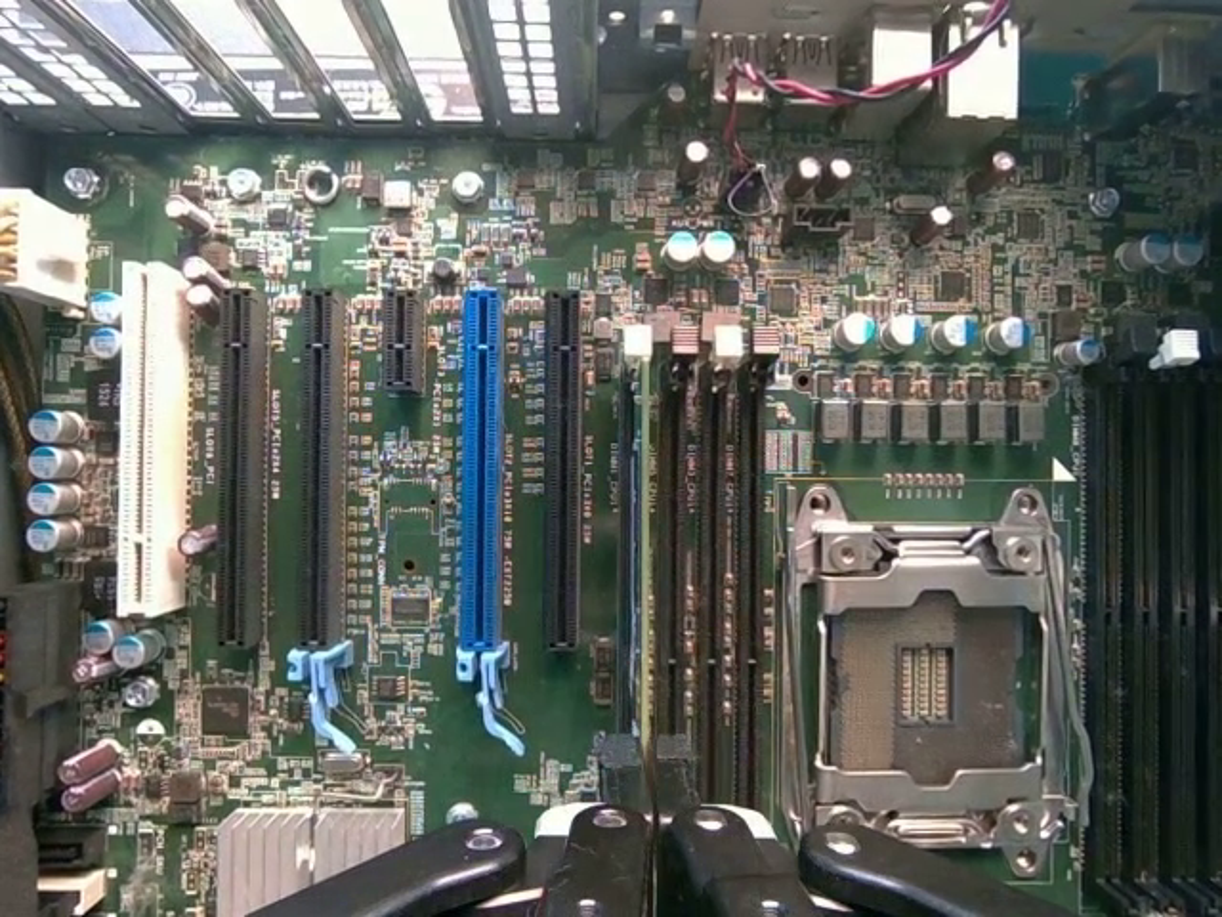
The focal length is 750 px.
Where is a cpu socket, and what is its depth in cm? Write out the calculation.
Position in the image: (940, 679)
Edges: (795, 678), (1073, 683)
Span in the image = √((1073 - 795)² + (683 - 678)²) = 278 px
Physical span ≈ 7.4 cm
Distance from the camera = focal length · physical span / span in the image = 750 · 7.4 / 278 = 20.0 cm
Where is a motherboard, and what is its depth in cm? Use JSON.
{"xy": [464, 463], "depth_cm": 18.9}
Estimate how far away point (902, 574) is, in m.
0.192
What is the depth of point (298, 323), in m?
0.197
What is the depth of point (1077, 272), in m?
0.203
